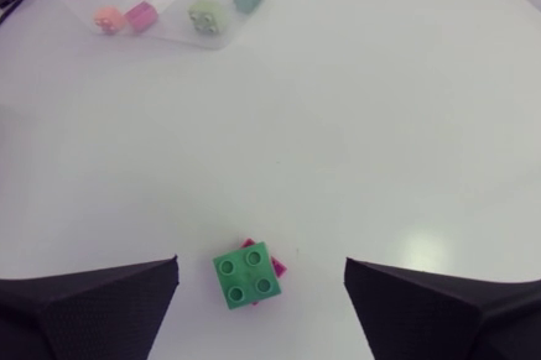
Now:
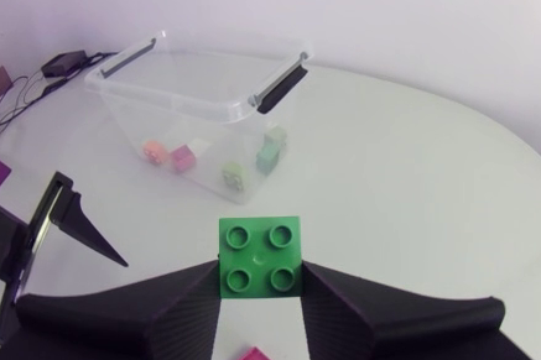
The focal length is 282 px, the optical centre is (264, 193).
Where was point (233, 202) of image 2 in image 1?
[208, 49]
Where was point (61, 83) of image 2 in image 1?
[16, 5]
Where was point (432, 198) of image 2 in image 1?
[464, 47]
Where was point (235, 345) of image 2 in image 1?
[228, 235]
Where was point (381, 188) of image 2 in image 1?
[402, 28]
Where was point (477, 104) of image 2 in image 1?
out of view
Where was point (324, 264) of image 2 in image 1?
[341, 113]
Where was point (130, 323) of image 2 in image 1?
on the gripper
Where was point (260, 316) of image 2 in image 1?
[257, 192]
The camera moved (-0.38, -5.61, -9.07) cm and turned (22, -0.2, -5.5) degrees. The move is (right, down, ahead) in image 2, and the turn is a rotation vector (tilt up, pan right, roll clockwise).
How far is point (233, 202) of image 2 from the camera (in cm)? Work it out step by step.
In image 1: (208, 49)
Lens distortion: too large to triangulate
Depth: about 39.1 cm
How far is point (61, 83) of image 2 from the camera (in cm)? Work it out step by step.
In image 1: (16, 5)
Lens distortion: too large to triangulate
Depth: about 76.9 cm
